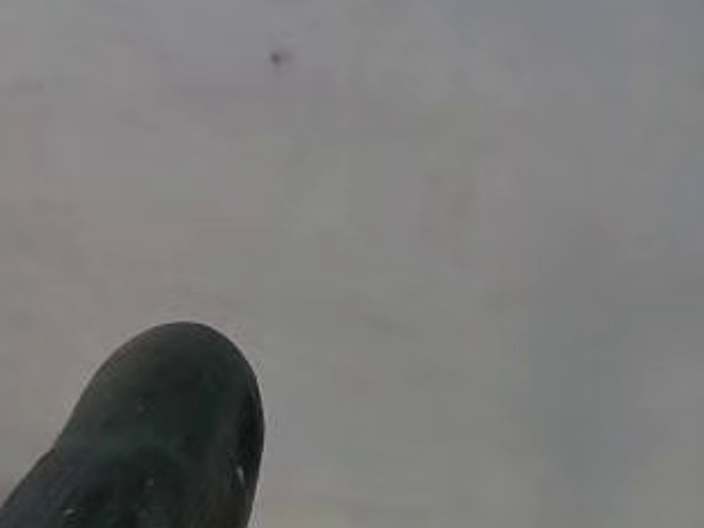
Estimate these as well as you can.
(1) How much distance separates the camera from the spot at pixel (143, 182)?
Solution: From where the picture was taken, the spot at pixel (143, 182) is about 0.890 m away.
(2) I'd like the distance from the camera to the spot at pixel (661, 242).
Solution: The spot at pixel (661, 242) has a depth from the camera of 0.780 m.
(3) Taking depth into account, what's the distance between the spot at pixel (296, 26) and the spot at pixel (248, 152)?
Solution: The distance from the spot at pixel (296, 26) to the spot at pixel (248, 152) is 0.119 m.
